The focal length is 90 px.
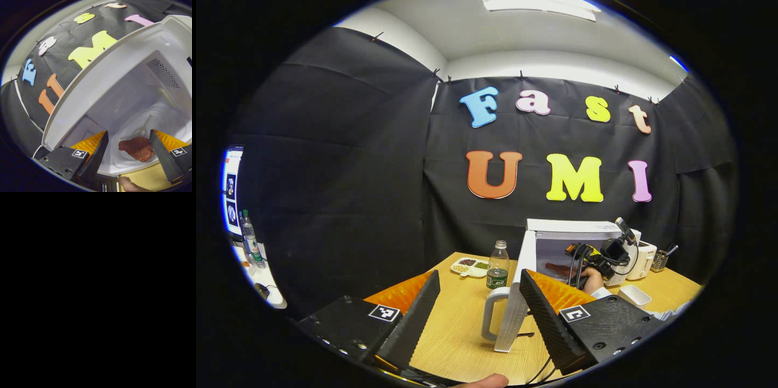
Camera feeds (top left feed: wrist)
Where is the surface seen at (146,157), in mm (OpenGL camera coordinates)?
(95, -158, -121)

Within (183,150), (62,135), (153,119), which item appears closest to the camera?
(183,150)

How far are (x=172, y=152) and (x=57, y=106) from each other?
14.2 centimetres

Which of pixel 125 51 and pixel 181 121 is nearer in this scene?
pixel 125 51

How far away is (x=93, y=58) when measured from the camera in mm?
507

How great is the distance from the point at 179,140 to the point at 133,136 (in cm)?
18.9

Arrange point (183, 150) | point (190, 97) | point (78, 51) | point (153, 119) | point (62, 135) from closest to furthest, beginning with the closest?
point (183, 150) < point (190, 97) < point (62, 135) < point (153, 119) < point (78, 51)

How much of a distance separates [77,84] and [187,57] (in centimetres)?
13.1

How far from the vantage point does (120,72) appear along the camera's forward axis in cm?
7.4

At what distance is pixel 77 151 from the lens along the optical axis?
0.08m

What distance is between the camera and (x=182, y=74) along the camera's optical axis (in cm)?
5.6

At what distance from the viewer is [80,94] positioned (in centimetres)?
8.7

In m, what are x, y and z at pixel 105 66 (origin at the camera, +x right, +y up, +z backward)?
(0.007, 0.032, -0.076)

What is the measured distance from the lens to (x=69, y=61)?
0.56m

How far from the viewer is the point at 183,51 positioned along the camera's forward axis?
0.04 m

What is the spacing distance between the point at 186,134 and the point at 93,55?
0.61m

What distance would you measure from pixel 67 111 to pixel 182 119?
228 millimetres

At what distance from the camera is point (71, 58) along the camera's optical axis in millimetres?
553

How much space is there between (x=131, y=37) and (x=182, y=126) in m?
0.22

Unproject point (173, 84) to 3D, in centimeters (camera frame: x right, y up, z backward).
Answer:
(10.8, 2.0, -8.4)

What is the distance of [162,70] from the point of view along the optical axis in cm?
8.5

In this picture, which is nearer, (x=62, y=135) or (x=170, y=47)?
(x=170, y=47)

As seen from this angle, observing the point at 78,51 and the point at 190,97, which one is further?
the point at 78,51
